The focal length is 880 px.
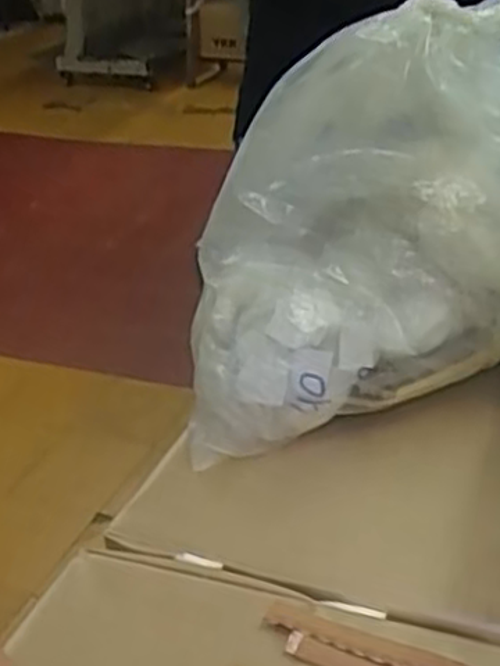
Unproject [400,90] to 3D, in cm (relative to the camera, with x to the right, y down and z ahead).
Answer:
(8.8, -14.2, 51.1)

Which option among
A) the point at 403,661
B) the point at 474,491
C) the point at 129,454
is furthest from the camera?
the point at 129,454

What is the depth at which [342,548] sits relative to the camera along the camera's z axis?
48.5cm

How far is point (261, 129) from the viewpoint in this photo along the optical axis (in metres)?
0.532

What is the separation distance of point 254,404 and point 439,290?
5.23 inches

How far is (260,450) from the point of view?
0.551 meters

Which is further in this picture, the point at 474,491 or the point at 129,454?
the point at 129,454

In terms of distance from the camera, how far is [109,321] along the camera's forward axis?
2.272m

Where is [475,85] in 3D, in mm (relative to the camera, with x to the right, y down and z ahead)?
(126, -139, 487)

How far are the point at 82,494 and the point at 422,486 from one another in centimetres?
129.7

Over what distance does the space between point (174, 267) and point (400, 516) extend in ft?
5.888

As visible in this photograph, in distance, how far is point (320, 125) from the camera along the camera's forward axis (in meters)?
0.565

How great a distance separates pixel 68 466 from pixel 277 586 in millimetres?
1356

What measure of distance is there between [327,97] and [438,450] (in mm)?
227

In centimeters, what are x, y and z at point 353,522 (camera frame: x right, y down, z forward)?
(6.0, 10.9, 50.3)

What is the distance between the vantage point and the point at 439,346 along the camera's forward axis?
544mm

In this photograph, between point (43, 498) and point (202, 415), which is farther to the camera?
point (43, 498)

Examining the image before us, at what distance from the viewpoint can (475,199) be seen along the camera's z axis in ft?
1.670

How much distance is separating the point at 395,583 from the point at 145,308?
6.035 ft

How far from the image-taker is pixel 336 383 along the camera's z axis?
53.6 centimetres

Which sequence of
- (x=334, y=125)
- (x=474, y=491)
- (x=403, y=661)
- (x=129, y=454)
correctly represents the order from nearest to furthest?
(x=403, y=661) < (x=474, y=491) < (x=334, y=125) < (x=129, y=454)

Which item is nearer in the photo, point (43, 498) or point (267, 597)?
point (267, 597)

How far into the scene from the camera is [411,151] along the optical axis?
1.762 ft
